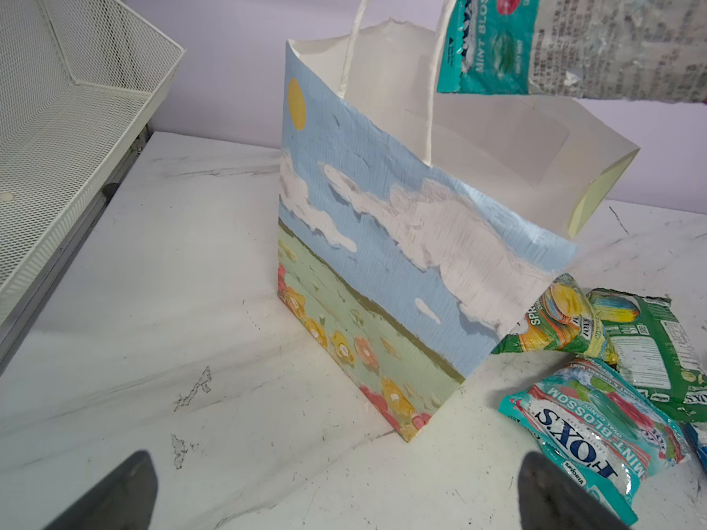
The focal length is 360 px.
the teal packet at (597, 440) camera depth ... 343 millimeters
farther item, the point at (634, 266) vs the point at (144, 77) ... the point at (634, 266)
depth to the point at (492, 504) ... 334 millimeters
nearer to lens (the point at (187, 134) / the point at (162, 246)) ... the point at (162, 246)
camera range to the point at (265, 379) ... 367 millimeters
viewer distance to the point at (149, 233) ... 457 millimeters
